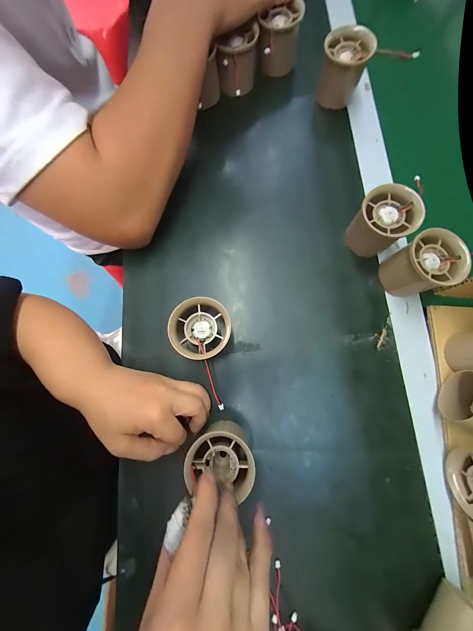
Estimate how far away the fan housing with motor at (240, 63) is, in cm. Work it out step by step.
Edge pixels: (243, 25), (243, 96)
Real span ~ 9.0 cm
Span in pixels = 96 - 25 = 71 px
Focal length ~ 230 px
Distance from the camera = focal length * real span / span in pixels = 230 * 9.0 / 71 = 29.2 cm
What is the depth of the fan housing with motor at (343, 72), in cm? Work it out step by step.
Edge pixels: (361, 25), (320, 105)
Real span ~ 11.1 cm
Span in pixels = sqrt((361 - 320)**2 + (105 - 25)**2) = 90 px
Distance from the camera = focal length * real span / span in pixels = 230 * 11.1 / 90 = 28.4 cm
